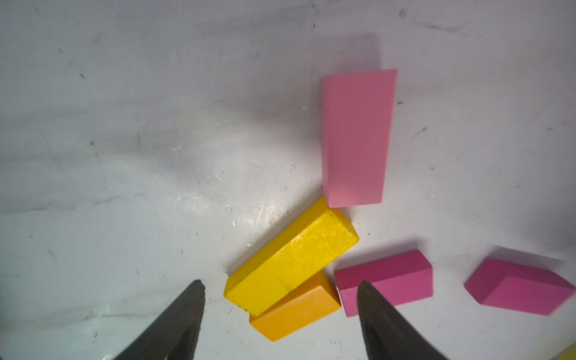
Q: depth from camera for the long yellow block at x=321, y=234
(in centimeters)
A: about 11cm
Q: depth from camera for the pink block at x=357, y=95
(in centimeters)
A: about 8cm
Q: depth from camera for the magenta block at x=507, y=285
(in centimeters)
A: about 13cm
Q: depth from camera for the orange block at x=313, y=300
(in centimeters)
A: about 13cm
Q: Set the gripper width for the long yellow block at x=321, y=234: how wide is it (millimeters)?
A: about 31mm
